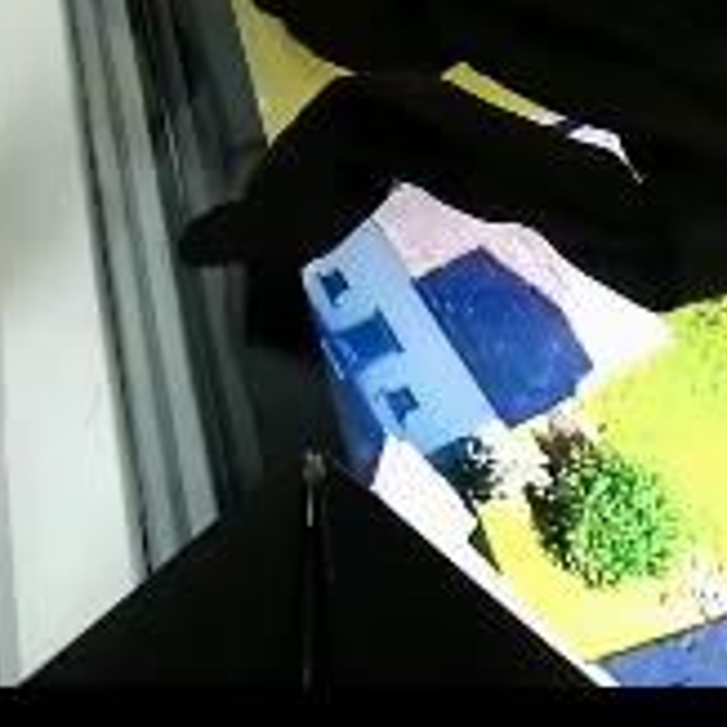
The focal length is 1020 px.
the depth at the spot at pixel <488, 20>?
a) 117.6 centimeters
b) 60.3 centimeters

b

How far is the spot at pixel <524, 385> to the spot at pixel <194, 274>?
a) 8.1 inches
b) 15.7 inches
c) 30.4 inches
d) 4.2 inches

a

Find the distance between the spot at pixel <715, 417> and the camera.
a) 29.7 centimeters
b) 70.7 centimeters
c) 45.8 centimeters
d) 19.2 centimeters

c

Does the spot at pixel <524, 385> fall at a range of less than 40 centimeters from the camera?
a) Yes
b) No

b

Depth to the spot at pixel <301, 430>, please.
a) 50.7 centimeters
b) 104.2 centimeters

a

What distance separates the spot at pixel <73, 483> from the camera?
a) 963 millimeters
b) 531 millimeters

b

